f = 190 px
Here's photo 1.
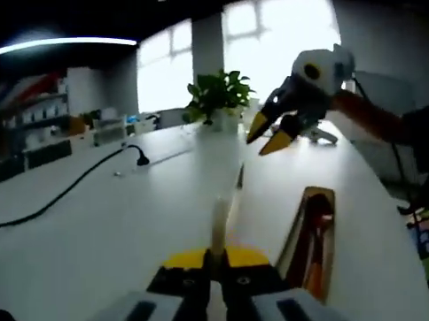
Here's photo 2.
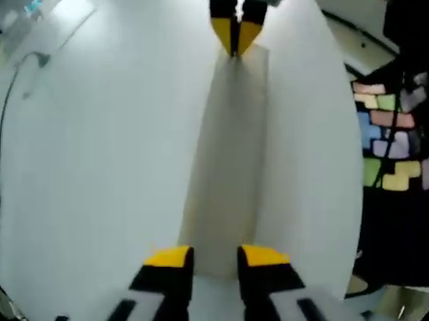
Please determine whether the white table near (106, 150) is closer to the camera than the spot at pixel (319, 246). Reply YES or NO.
NO

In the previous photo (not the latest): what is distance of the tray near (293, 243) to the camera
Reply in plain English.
Somewhere near 6.9 inches.

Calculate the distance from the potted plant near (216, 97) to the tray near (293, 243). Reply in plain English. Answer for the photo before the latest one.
Around 37.1 inches, point to point.

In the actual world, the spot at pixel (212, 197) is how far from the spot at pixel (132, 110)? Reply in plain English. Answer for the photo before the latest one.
They're about 174.5 inches apart.

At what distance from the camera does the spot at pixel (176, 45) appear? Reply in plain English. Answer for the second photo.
Somewhere near 8.6 inches.

